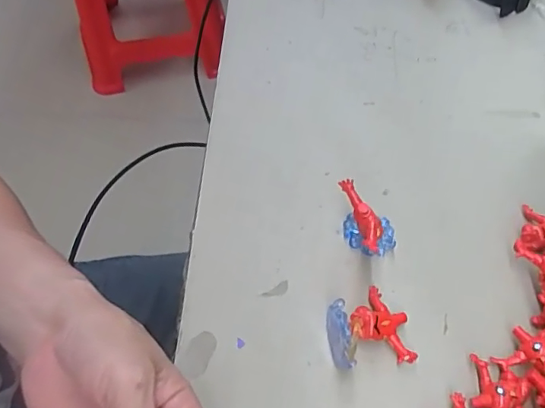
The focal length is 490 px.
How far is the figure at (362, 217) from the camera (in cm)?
33.8
